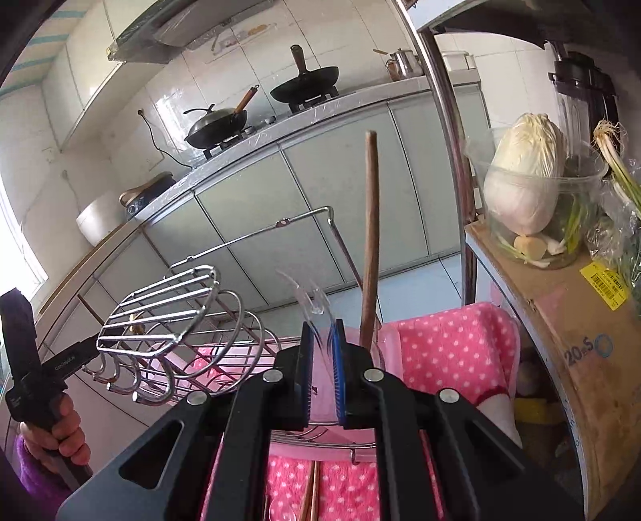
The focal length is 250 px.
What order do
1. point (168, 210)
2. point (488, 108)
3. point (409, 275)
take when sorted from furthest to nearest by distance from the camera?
point (409, 275) → point (168, 210) → point (488, 108)

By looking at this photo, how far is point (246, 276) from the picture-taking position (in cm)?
109.9

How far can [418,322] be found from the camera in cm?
30.4

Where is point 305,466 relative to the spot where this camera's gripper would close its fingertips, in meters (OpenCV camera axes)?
(-0.021, 0.200, 0.088)

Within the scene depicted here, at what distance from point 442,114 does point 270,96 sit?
1136mm

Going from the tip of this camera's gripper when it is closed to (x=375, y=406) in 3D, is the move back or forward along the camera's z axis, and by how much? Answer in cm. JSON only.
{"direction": "back", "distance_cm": 5.8}

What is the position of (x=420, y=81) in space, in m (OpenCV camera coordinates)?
(0.320, -0.600, 0.591)

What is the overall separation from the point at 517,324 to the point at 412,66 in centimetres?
102.7

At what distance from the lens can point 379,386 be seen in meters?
0.074

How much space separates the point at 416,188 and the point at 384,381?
34.95 inches

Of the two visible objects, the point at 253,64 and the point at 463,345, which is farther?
the point at 253,64

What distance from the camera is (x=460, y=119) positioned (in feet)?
0.960

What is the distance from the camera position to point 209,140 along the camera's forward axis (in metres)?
0.927

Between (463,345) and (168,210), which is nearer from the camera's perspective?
(463,345)

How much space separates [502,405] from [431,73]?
444 millimetres

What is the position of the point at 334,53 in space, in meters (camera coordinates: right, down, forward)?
(0.064, -1.103, 0.934)

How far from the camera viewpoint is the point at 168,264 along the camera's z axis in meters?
1.062

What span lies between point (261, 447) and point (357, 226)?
926 millimetres

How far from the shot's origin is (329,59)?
956mm

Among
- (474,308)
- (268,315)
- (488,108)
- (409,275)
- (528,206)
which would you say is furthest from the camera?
(268,315)

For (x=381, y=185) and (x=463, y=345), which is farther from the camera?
(x=381, y=185)

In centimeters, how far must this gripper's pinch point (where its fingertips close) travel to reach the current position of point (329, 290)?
102.6

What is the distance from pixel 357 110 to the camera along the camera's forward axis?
67.9 centimetres

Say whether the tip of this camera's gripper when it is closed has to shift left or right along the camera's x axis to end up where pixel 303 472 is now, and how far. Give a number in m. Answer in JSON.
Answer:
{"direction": "left", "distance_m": 0.023}

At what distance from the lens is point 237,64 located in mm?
953

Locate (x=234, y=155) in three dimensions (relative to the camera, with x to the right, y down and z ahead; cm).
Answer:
(-30.4, -38.2, 76.3)

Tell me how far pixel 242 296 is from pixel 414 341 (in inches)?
40.48
